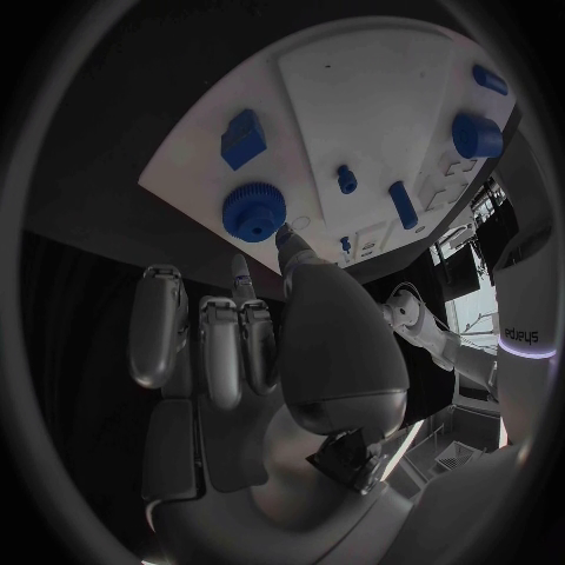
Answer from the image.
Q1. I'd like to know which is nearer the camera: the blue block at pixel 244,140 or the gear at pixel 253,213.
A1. the blue block

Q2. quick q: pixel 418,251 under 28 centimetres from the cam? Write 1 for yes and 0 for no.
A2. 0

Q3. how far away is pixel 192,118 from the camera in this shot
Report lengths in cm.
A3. approximately 6.5 centimetres

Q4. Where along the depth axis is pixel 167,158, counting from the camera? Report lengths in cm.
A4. approximately 7.9 centimetres

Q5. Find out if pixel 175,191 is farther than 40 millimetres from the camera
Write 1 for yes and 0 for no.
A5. 1

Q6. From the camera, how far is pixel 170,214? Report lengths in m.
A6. approximately 0.128 metres

